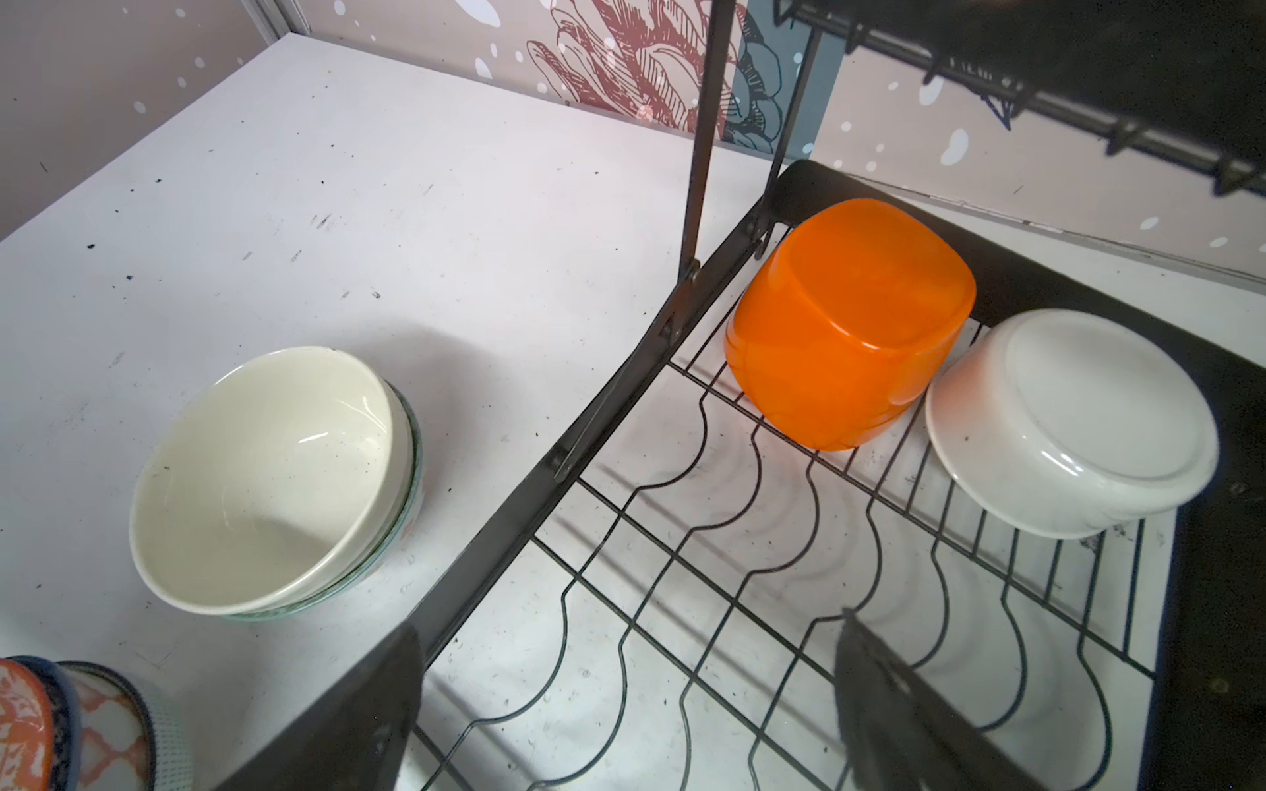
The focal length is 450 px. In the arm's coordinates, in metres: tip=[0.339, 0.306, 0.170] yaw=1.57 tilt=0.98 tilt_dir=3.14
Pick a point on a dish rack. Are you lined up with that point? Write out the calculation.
Dish rack: pixel (688, 545)
Going straight down, the gripper lands at: (625, 652)
Gap right in the image: about 0.035 m
Gap up in the image: about 0.049 m
Image right, in the arm's axes = (cos(yaw), sin(yaw)) = (cos(1.57), sin(1.57)) = (0.001, 1.000)
Image up, in the arm's axes = (-sin(yaw), cos(yaw)) = (-1.000, 0.001)
Move = gap right * image right + gap up * image up = 0.035 * (0.001, 1.000) + 0.049 * (-1.000, 0.001) = (-0.049, 0.035) m
Goal = tip + move = (0.339, 0.306) + (-0.049, 0.035) = (0.290, 0.341) m
Distance to move = sqrt((-0.049)^2 + 0.035^2) = 0.060 m
Lined up (within 0.02 m)? 0.060 >= 0.02, so no
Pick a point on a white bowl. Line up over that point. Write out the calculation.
White bowl: pixel (1070, 424)
Going straight down, the gripper lands at: (625, 652)
Gap right in the image: about 0.206 m
Gap up in the image: about 0.084 m
Image right, in the arm's axes = (cos(yaw), sin(yaw)) = (cos(1.57), sin(1.57)) = (0.001, 1.000)
Image up, in the arm's axes = (-sin(yaw), cos(yaw)) = (-1.000, 0.001)
Move = gap right * image right + gap up * image up = 0.206 * (0.001, 1.000) + 0.084 * (-1.000, 0.001) = (-0.084, 0.206) m
Goal = tip + move = (0.339, 0.306) + (-0.084, 0.206) = (0.255, 0.512) m
Distance to move = sqrt((-0.084)^2 + 0.206^2) = 0.222 m
Lined up to begin with (within 0.02 m)? 0.222 >= 0.02, so no
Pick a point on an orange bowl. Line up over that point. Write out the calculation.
Orange bowl: pixel (841, 331)
Going straight down, the gripper lands at: (625, 652)
Gap right in the image: about 0.097 m
Gap up in the image: about 0.117 m
Image right, in the arm's axes = (cos(yaw), sin(yaw)) = (cos(1.57), sin(1.57)) = (0.001, 1.000)
Image up, in the arm's axes = (-sin(yaw), cos(yaw)) = (-1.000, 0.001)
Move = gap right * image right + gap up * image up = 0.097 * (0.001, 1.000) + 0.117 * (-1.000, 0.001) = (-0.117, 0.097) m
Goal = tip + move = (0.339, 0.306) + (-0.117, 0.097) = (0.222, 0.403) m
Distance to move = sqrt((-0.117)^2 + 0.097^2) = 0.152 m
Lined up to begin with (within 0.02 m)? 0.152 >= 0.02, so no
